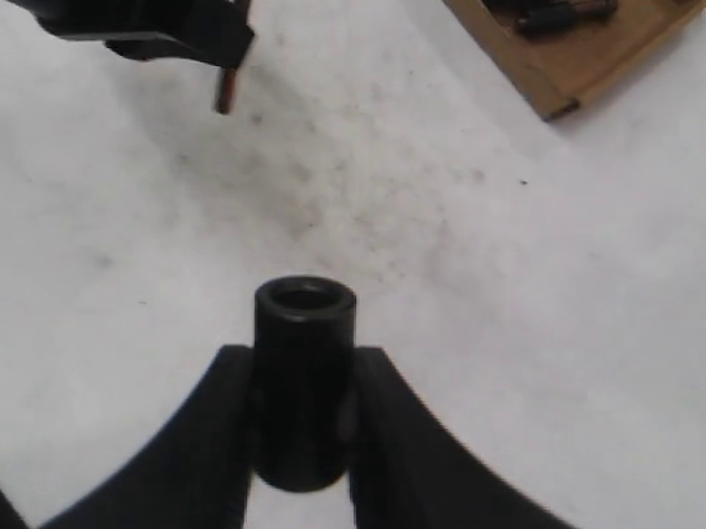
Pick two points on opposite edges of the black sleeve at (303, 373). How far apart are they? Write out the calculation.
Real span ≈ 3.7 cm
Opposite edges: (302, 492), (304, 276)
Apparent span = √((304 - 302)² + (492 - 276)²) = 216 px
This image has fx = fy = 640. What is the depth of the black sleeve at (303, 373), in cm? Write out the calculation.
Distance = focal length × real span / apparent span = 640 × 3.7 / 216 = 11.0 cm
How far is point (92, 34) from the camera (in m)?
0.249
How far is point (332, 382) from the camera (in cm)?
10.7
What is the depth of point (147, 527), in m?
0.064
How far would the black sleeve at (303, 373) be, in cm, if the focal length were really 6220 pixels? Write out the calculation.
Distance = focal length × real span / apparent span = 6220 × 3.7 / 216 = 106.5 cm
